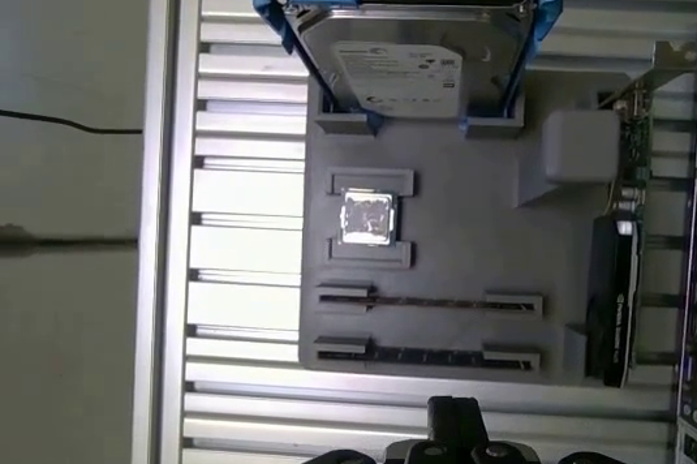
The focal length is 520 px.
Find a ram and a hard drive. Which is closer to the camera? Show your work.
Ram: pixel (431, 304), depth ≈ 34.1 cm
Hard drive: pixel (404, 60), depth ≈ 24.2 cm
Compare the depths: 24.2 < 34.1
Answer: hard drive
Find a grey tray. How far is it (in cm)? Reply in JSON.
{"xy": [444, 183], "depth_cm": 34.2}
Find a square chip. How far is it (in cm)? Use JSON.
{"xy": [365, 218], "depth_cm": 33.3}
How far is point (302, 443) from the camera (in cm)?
35.6
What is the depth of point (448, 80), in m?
0.265
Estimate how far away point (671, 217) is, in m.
0.345
